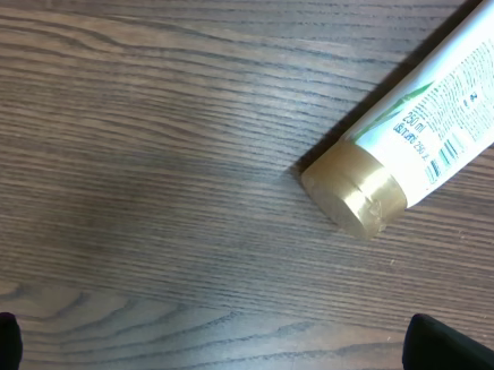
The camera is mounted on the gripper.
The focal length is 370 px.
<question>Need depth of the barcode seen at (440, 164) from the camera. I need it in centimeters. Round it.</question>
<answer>Roughly 17 cm</answer>
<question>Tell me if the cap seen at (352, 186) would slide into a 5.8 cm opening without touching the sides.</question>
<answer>Yes</answer>
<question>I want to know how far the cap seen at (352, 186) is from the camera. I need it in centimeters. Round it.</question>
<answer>Roughly 17 cm</answer>
